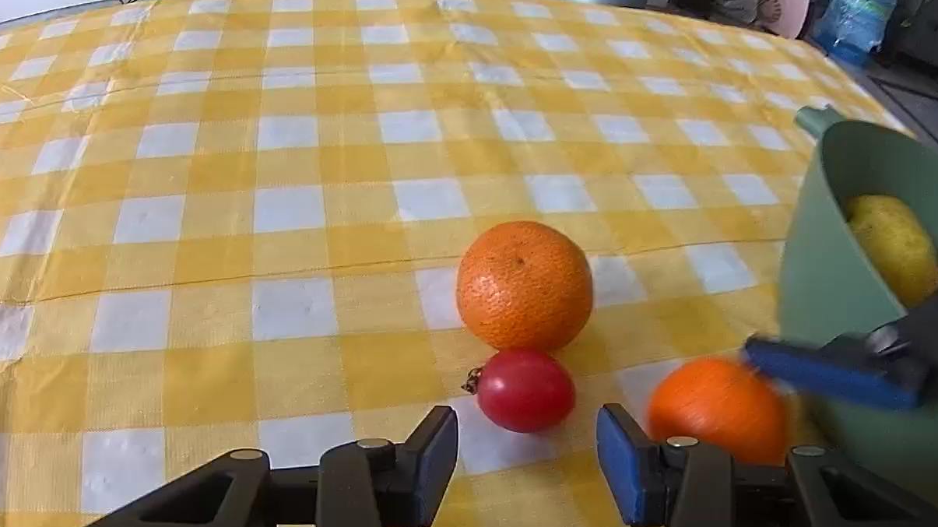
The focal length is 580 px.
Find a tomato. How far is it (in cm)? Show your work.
Pixel: (525, 390)
Edge pixels: (475, 391), (574, 391)
Apparent size = 574 − 475 = 99 px
Physical size ≈ 3.1 cm
Distance from the camera = focal length × physical size / apparent size = 580 × 3.1 / 99 = 18.2 cm
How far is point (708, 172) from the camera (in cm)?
32.5
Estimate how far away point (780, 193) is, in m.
0.333
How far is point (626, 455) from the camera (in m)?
0.111
